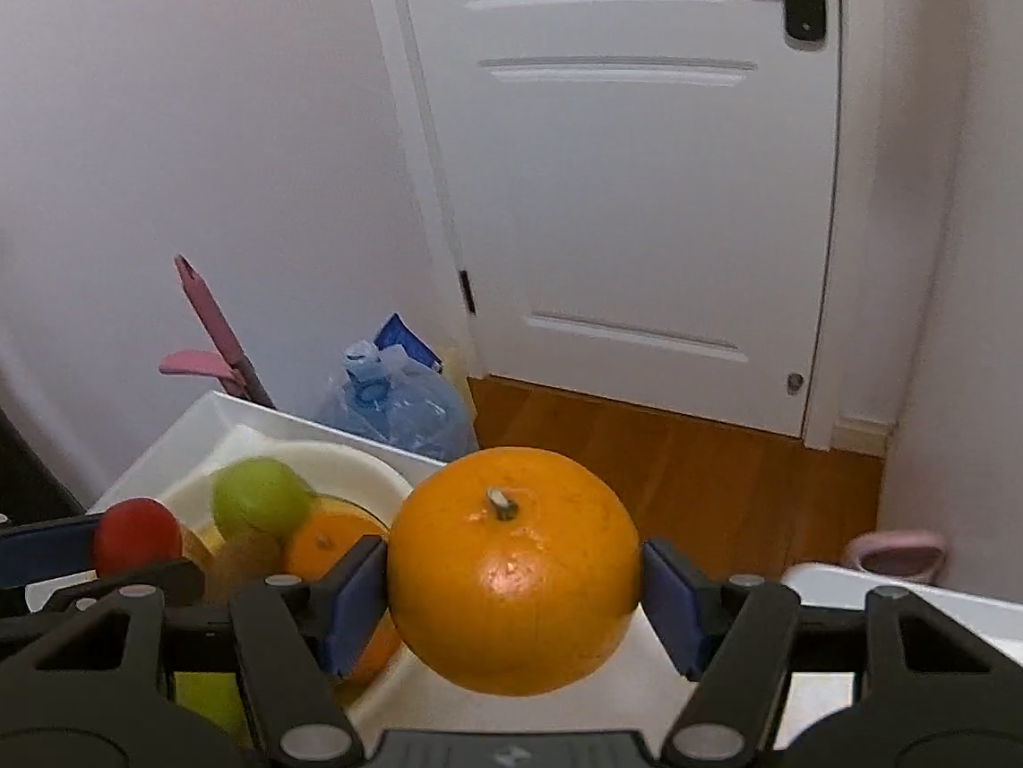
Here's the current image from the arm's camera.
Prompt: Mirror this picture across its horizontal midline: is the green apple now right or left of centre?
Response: Left

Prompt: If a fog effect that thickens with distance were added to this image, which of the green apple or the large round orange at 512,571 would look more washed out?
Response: The green apple

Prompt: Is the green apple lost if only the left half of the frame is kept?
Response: No

